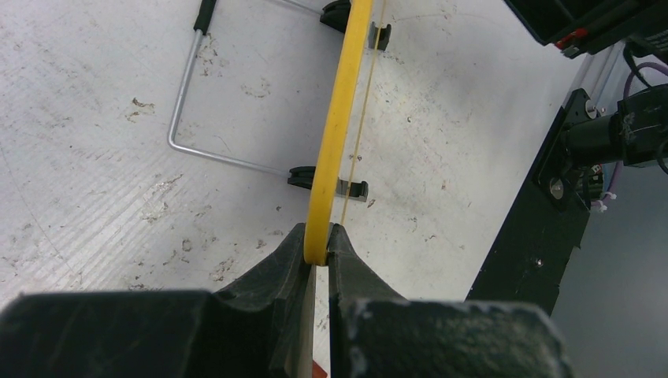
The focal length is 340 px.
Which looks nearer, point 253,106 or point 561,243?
point 253,106

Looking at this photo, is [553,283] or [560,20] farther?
[553,283]

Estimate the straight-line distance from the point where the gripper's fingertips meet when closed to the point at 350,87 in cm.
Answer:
7.4

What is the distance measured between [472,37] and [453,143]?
0.144m

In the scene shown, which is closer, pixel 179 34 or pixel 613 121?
pixel 179 34

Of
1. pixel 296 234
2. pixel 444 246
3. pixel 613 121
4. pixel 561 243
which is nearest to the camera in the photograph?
pixel 296 234

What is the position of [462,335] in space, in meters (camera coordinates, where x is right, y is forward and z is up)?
(0.012, 0.031, -0.013)

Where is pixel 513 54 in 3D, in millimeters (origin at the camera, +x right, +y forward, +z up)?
(241, 448, 184)

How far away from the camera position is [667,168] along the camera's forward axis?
14.61 inches

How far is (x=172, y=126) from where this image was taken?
0.834 ft

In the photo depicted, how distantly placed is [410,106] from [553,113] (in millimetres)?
258

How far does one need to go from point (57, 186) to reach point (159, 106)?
0.085m

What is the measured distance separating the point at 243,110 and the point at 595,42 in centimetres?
25.1

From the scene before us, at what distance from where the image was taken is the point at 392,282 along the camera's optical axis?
0.328 metres

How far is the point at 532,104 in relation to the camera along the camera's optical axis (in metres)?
0.458

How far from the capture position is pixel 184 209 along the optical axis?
0.253 m

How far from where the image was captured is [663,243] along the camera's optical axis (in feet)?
1.901

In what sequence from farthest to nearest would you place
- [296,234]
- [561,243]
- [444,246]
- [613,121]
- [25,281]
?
1. [561,243]
2. [613,121]
3. [444,246]
4. [25,281]
5. [296,234]

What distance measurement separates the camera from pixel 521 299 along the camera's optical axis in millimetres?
405

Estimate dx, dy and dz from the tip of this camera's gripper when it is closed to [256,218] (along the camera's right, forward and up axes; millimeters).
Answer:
(-56, 127, -3)

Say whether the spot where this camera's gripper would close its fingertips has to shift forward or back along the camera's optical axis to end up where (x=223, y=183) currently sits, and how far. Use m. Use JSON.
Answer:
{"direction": "forward", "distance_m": 0.118}

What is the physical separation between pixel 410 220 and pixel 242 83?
205 mm

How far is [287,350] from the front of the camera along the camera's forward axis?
0.220 feet

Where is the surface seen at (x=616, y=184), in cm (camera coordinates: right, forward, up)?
(44.6, 52.8, 1.4)

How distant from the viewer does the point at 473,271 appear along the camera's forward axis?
1.241 feet

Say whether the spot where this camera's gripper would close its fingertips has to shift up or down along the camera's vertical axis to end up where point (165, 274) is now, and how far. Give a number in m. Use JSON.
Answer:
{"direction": "down", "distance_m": 0.041}

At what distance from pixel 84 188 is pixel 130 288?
74mm
